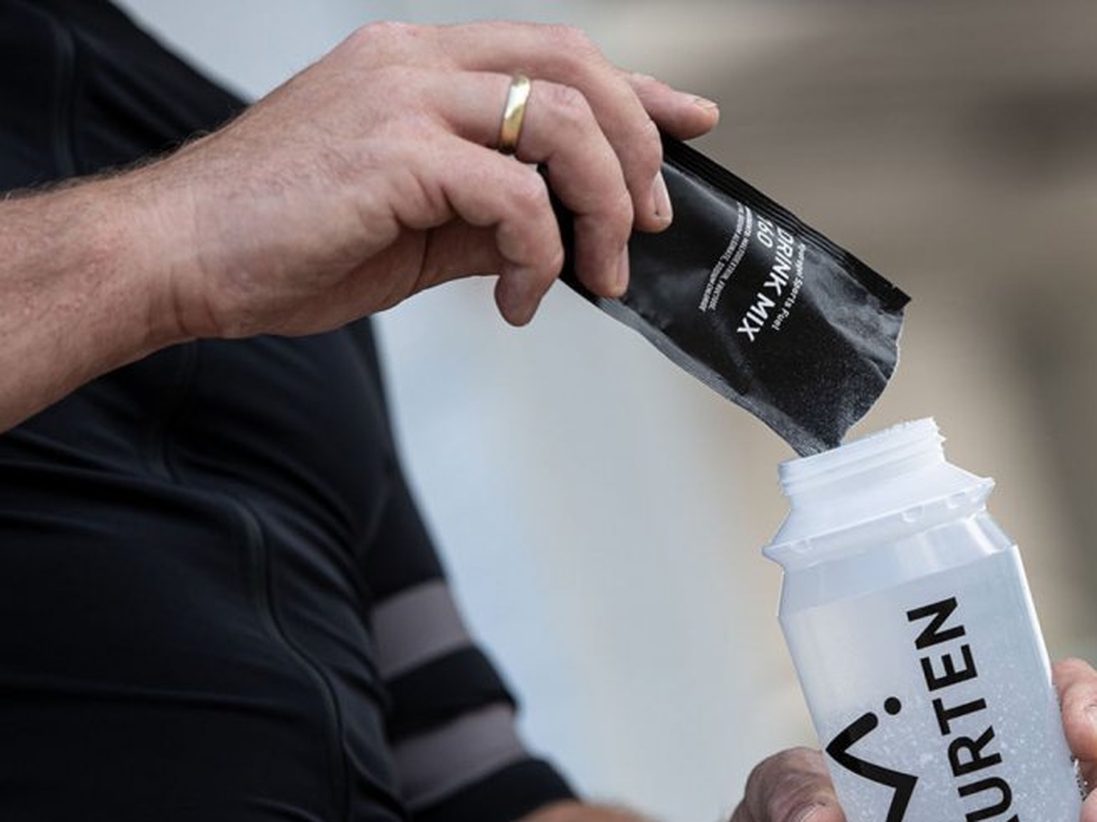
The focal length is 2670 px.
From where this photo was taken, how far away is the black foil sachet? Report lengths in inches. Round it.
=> about 31 inches
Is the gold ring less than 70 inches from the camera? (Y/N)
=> Y
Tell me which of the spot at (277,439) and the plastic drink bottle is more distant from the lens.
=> the spot at (277,439)
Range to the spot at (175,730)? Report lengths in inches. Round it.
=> about 34 inches
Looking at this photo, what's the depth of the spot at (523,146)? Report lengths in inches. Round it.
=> about 30 inches
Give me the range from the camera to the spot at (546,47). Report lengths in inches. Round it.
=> about 31 inches
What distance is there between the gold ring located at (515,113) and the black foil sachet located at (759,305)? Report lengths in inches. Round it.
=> about 4 inches
